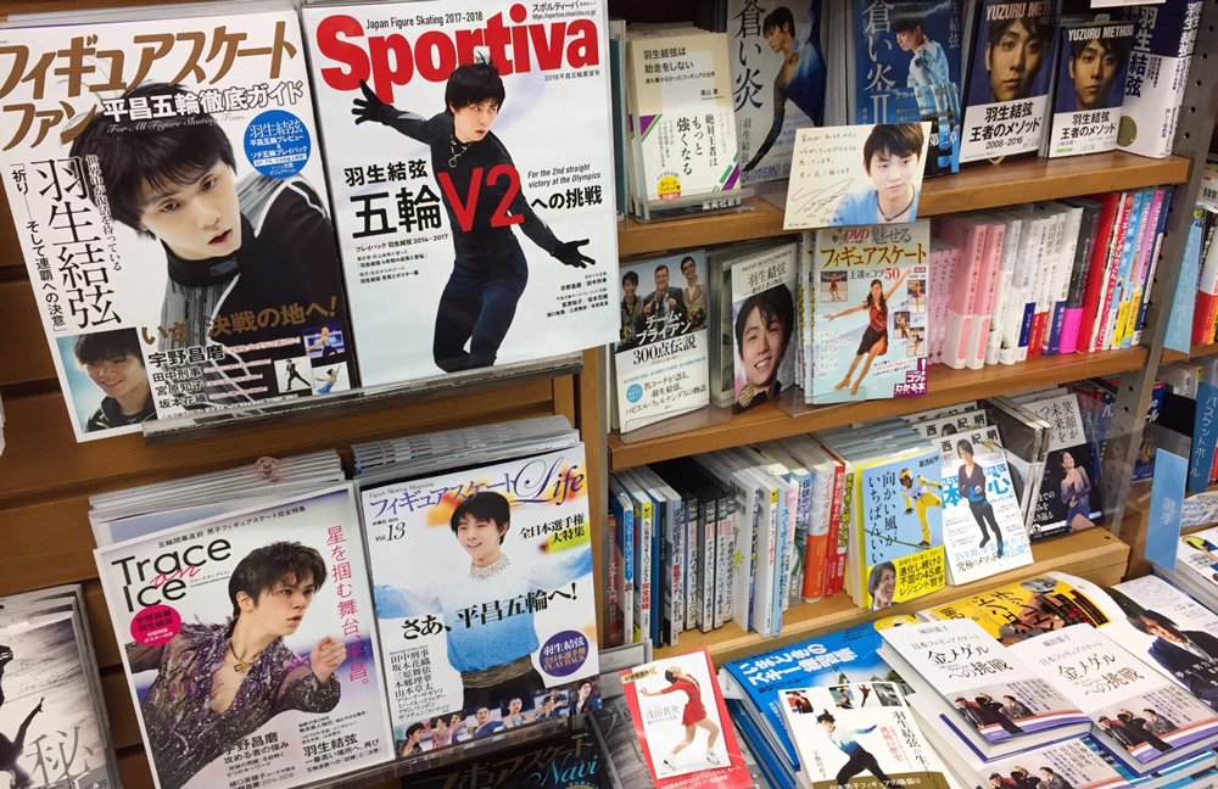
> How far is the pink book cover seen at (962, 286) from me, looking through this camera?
152 cm.
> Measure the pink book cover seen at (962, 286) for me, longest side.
Approximately 19 cm.
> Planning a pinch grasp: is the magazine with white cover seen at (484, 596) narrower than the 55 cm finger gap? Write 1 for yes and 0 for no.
1
